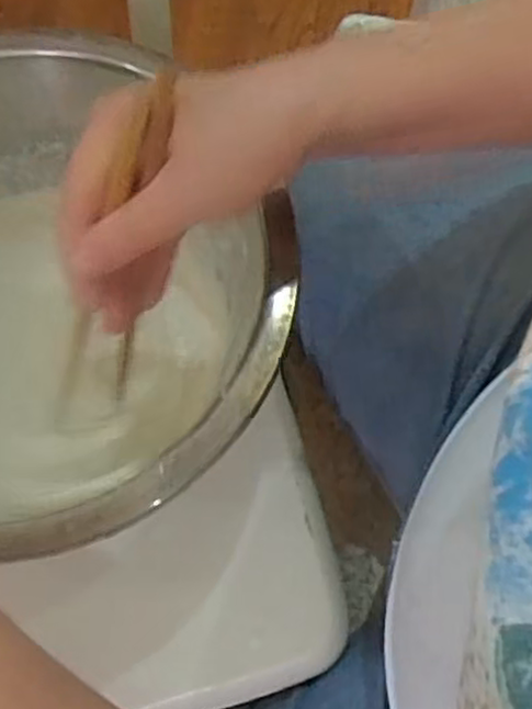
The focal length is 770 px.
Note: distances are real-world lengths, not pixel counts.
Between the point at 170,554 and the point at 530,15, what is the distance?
29.7 centimetres

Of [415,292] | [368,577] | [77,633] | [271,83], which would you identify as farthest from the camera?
[368,577]

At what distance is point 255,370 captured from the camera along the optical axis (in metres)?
0.330

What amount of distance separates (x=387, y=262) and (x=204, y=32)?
71.4 cm

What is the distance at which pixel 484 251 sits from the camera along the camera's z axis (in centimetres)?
41.7

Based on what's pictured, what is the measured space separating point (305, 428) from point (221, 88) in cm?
29.8

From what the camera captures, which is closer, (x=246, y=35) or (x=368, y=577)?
(x=368, y=577)

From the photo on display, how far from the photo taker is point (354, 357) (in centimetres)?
44.5

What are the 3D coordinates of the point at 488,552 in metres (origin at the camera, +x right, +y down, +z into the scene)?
(0.059, 0.053, 0.214)

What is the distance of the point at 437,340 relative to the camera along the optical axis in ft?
1.374

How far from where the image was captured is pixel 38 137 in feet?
1.456

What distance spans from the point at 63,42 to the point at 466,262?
24.3 cm

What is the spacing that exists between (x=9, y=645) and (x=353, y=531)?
0.311 m

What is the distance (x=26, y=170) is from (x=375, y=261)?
8.58 inches

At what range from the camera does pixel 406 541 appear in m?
0.364

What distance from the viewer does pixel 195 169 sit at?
30.0 centimetres

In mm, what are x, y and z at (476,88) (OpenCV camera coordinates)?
(80, -103, 309)

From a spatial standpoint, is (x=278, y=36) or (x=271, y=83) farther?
(x=278, y=36)

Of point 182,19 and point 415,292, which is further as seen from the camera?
point 182,19

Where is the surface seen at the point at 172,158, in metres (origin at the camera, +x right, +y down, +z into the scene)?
(-0.036, -0.076, 0.297)

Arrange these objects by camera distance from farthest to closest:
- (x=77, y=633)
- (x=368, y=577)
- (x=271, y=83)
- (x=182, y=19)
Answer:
(x=182, y=19)
(x=368, y=577)
(x=77, y=633)
(x=271, y=83)

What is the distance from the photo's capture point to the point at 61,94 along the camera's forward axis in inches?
16.65

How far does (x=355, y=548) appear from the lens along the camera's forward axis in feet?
1.635
